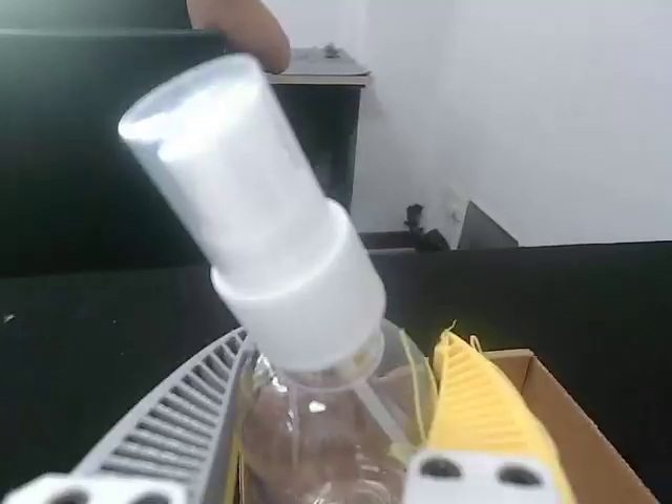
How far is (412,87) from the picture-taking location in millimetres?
1710

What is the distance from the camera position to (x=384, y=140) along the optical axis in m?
1.859

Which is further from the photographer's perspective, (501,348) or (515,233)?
(515,233)

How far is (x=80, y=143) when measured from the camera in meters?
0.535

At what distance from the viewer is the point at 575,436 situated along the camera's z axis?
0.229 meters

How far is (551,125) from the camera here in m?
1.047

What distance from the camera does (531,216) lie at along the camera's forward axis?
1.154m

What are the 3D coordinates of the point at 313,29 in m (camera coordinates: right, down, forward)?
(-0.041, -0.815, 1.810)

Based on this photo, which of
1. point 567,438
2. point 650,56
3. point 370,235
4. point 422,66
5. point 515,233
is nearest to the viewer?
point 567,438

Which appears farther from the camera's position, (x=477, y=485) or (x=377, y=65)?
(x=377, y=65)

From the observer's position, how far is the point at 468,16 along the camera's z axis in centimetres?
136.9

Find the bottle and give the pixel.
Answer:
(263, 243)

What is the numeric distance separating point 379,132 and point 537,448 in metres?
1.827

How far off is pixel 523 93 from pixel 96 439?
115.9 centimetres

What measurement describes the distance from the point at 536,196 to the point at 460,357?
113.2 cm

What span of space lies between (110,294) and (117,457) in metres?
0.339

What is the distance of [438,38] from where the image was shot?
1.550 metres

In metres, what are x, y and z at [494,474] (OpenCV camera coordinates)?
(0.026, 0.035, 0.074)
